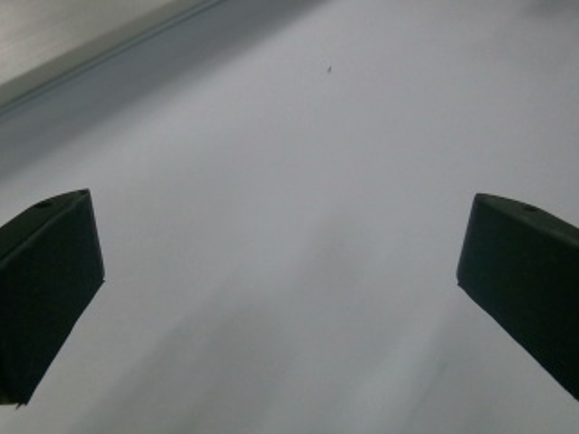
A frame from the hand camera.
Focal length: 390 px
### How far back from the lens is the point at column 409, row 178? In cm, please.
roughly 18.7 cm

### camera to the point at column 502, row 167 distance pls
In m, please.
roughly 0.198 m

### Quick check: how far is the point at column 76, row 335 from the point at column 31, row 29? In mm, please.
roughly 168 mm

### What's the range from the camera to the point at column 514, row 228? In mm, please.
roughly 84 mm

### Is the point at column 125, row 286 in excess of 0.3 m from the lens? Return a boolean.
false

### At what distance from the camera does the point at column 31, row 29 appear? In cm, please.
roughly 19.6 cm

